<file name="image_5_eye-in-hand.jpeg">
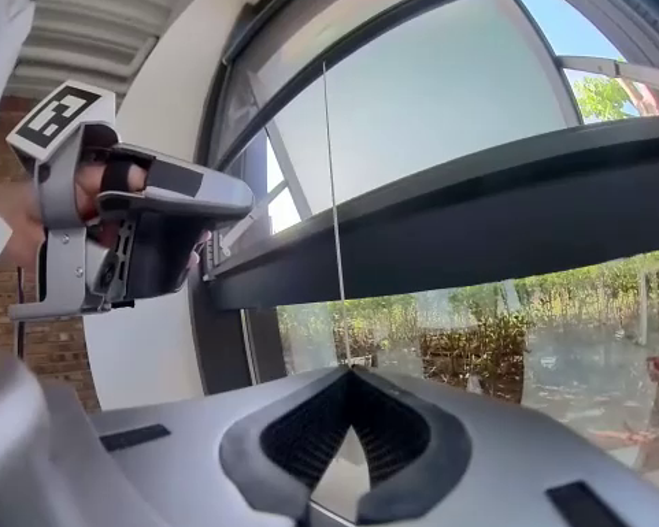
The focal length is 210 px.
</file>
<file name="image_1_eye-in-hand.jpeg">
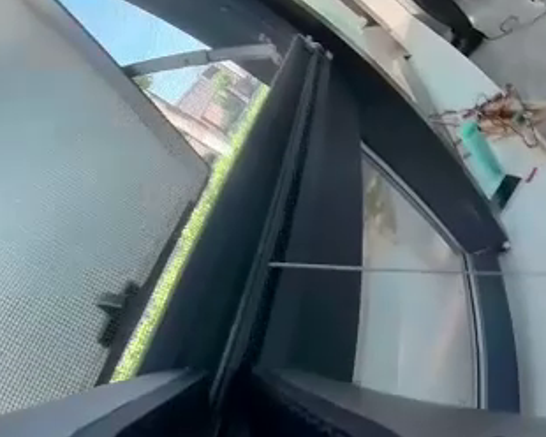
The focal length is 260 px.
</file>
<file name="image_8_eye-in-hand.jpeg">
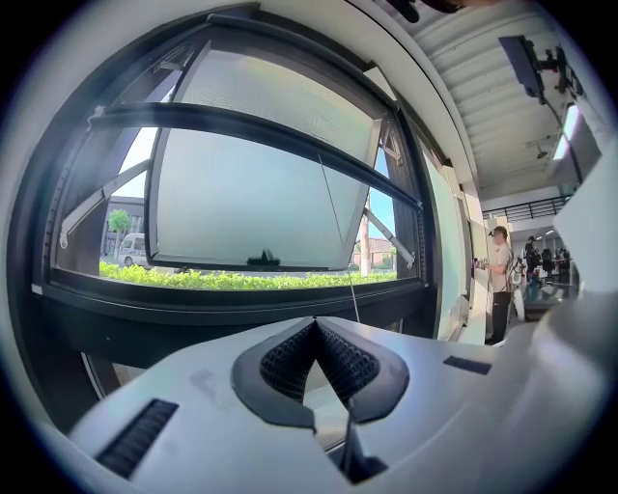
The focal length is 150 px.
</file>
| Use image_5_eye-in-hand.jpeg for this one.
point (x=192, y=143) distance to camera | 0.507m |
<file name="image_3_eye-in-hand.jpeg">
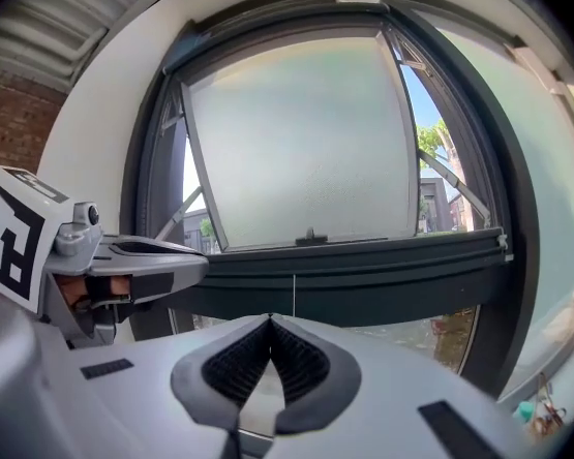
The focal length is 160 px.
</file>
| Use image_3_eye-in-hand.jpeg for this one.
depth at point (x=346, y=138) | 0.477m |
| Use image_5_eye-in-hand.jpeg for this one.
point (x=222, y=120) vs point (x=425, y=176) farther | point (x=222, y=120) |
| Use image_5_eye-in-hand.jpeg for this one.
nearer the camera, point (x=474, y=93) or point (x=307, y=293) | point (x=307, y=293) |
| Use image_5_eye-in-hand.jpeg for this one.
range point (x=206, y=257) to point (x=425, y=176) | 0.470m |
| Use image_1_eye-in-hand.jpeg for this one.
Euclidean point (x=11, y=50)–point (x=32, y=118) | 0.155m |
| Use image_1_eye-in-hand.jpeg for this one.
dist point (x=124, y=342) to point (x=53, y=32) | 0.626m |
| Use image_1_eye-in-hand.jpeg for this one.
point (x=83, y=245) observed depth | 0.371m |
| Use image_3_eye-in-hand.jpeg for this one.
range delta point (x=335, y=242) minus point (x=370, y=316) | 0.364m |
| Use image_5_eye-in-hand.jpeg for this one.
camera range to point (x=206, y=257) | 0.445m |
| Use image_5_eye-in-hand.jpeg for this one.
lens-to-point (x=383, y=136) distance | 0.482m |
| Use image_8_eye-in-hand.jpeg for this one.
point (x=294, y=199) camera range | 0.520m |
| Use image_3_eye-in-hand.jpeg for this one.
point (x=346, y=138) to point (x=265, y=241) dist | 0.486m |
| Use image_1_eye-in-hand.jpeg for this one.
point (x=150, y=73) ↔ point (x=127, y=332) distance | 0.502m |
